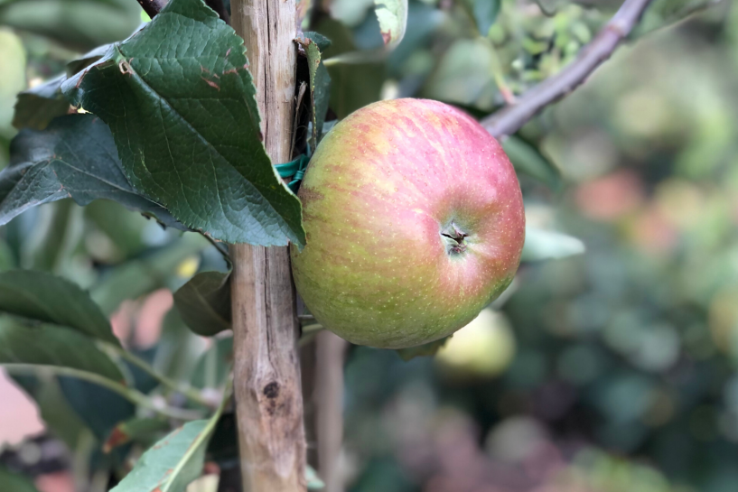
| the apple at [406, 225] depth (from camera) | 0.250 m |
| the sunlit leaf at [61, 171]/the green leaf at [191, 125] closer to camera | the green leaf |
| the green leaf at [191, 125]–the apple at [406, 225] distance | 0.069 m |
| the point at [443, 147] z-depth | 0.261 m |
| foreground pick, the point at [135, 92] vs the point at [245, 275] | the point at [135, 92] |
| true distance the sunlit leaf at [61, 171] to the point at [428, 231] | 0.128 m |
